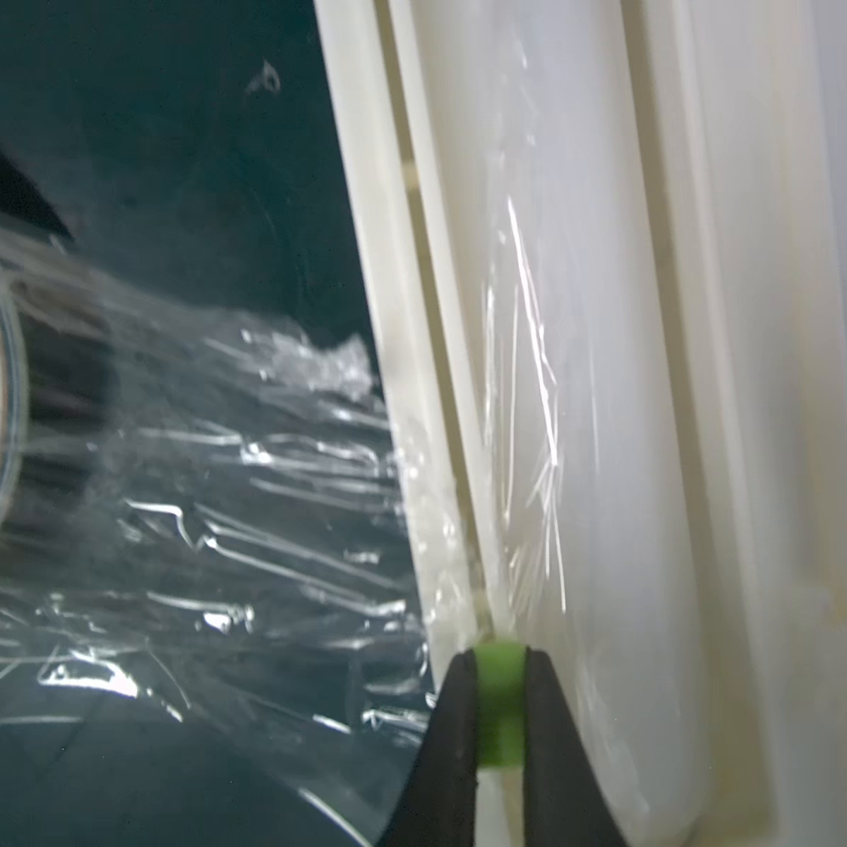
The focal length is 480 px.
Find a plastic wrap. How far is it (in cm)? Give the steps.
Position in the image: (158, 492)
Endpoints: (47, 721), (147, 295)
Span in pixels = √((147 - 47)² + (721 - 295)²) = 438 px
Actual span ≈ 14.1 cm
Distance = focal length × actual span / span in pixels = 480 × 14.1 / 438 = 15.5 cm
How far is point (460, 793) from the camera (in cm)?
6.4
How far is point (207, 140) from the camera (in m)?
0.160
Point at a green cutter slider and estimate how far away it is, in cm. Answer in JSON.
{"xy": [501, 721], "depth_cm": 8.5}
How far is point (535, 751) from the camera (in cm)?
6.9
